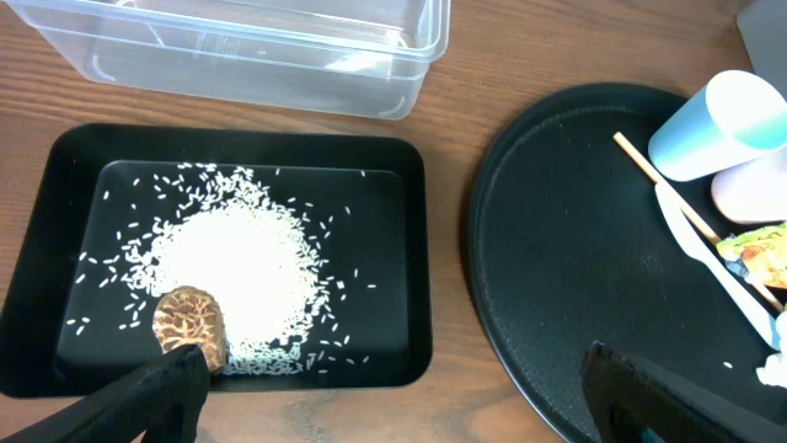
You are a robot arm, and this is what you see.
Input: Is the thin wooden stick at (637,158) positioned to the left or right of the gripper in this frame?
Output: right
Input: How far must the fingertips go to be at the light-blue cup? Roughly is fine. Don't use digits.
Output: thirty-six centimetres
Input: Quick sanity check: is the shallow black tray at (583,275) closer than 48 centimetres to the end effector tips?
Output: yes
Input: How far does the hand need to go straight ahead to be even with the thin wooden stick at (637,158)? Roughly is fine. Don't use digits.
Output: thirty centimetres
